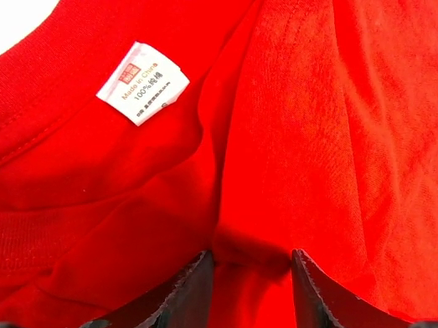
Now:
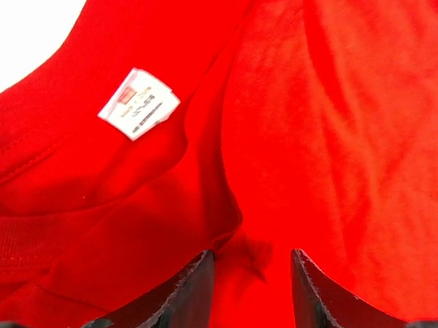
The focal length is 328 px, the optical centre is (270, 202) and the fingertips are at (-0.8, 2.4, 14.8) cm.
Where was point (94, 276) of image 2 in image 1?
[97, 279]
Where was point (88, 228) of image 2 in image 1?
[91, 225]
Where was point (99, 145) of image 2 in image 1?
[99, 130]
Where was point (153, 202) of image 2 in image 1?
[165, 196]
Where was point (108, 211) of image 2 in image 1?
[114, 206]
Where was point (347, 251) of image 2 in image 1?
[367, 249]
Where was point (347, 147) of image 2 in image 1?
[371, 136]
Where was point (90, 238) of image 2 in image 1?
[93, 237]
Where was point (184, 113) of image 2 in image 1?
[198, 95]
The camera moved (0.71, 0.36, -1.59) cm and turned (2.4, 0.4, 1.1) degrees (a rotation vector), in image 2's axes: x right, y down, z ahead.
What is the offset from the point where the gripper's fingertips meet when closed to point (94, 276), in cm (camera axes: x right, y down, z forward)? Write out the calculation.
In image 1: (97, 279)
Lens distortion: small
Corrected for the turn = (97, 279) rotated by (-2.4, -0.4, -1.1) degrees = (94, 297)
Disparity in y = 297 - 276 = 21 px
Pixels from centre = 297 - 202 = 95 px
Depth = (focal length * move down - pixels from centre * move ahead) / disparity = (328 * 0.36 - 95 * (-1.59)) / 21 = (118.08 - (-151.05)) / 21 = 269.13 / 21 = 12.8 cm
Right of the camera = (x - centre x) * depth / focal length = (94 - 270) * 12.8 / 328 = -6.9 cm
Down from the camera = (y - centre y) * depth / focal length = (276 - 202) * 12.8 / 328 = 2.9 cm
From the fingertips = (right, down, depth) - fingertips = (-6.9, 2.9, 12.8) - (-0.8, 2.4, 14.8) = (-6.1, 0.5, -2.0) cm
Would closing now pinch that exact spot? no
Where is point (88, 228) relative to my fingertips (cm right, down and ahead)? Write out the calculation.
In image 1: (91, 225)
Lens distortion: small
Corrected for the turn = (91, 225) rotated by (-2.4, -0.4, -1.1) degrees = (88, 242)
Disparity in y = 242 - 228 = 14 px
Pixels from centre = 242 - 202 = 40 px
Depth = (focal length * move down - pixels from centre * move ahead) / disparity = (328 * 0.36 - 40 * (-1.59)) / 14 = (118.08 - (-63.6)) / 14 = 181.68 / 14 = 13.0 cm
Right of the camera = (x - centre x) * depth / focal length = (88 - 270) * 13.0 / 328 = -7.2 cm
Down from the camera = (y - centre y) * depth / focal length = (228 - 202) * 13.0 / 328 = 1.0 cm
From the fingertips = (right, down, depth) - fingertips = (-7.2, 1.0, 13.0) - (-0.8, 2.4, 14.8) = (-6.4, -1.4, -1.8) cm
Would closing now pinch that exact spot? no
